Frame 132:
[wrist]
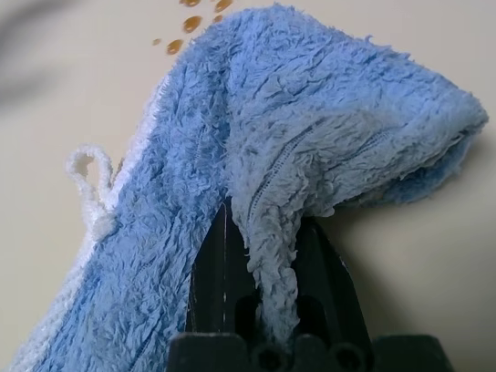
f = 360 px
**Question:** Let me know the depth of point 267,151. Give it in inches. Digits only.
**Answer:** 3.9

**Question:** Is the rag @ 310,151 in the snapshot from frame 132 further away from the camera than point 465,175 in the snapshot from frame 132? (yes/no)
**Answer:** No

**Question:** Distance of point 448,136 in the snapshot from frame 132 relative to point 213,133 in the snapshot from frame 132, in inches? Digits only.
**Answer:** 2.6

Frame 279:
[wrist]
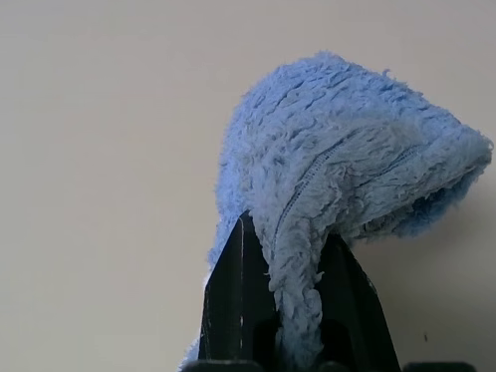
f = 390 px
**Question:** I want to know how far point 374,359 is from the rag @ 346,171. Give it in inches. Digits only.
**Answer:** 1.9

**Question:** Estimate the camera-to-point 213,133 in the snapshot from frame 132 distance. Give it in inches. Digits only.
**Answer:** 4.5

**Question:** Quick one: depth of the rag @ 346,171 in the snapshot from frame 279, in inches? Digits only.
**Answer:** 4.1

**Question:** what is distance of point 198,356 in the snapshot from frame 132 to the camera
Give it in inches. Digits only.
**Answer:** 2.4

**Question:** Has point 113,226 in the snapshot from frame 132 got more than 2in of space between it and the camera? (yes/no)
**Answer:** Yes

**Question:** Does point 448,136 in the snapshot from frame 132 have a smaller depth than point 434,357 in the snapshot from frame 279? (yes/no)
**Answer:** Yes

